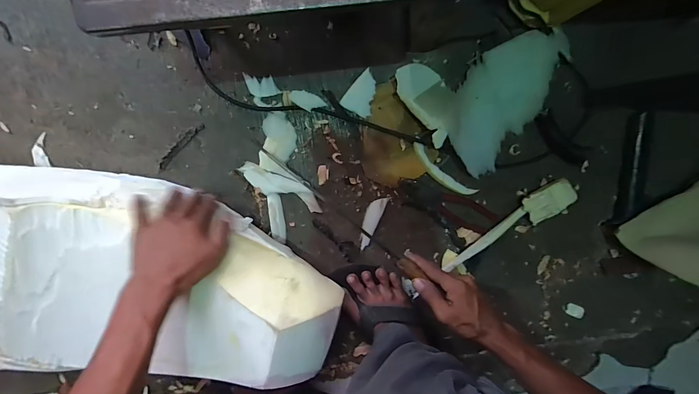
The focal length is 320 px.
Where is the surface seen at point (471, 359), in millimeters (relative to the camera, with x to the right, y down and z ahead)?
(247, 329, 642)

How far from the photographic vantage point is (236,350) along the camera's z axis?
429 millimetres

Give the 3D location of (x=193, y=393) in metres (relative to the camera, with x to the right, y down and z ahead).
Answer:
(-0.294, 0.369, 0.595)

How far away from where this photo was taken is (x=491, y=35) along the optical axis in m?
0.524

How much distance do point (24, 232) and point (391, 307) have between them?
543mm

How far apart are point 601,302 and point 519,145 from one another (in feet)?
1.247

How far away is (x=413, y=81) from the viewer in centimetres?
49.1

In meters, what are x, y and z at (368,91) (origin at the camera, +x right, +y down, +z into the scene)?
(0.032, -0.173, 0.521)

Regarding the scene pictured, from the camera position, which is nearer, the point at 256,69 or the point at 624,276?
the point at 256,69

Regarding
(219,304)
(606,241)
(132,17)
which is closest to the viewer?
(132,17)

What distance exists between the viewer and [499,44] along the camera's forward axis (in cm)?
52.6

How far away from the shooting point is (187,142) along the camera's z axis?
518 mm

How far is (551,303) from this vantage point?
637mm

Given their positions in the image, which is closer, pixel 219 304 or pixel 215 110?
pixel 219 304

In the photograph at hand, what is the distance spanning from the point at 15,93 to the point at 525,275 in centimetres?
92.3

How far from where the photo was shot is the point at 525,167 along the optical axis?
1.859 feet

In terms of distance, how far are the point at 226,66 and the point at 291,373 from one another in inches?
18.54

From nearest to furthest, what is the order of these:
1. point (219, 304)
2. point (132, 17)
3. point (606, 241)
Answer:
1. point (132, 17)
2. point (219, 304)
3. point (606, 241)

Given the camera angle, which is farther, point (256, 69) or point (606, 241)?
point (606, 241)

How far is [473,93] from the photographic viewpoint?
0.531m

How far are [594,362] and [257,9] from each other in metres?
0.858

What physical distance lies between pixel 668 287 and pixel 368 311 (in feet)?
2.052

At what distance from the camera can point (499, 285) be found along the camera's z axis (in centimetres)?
62.0
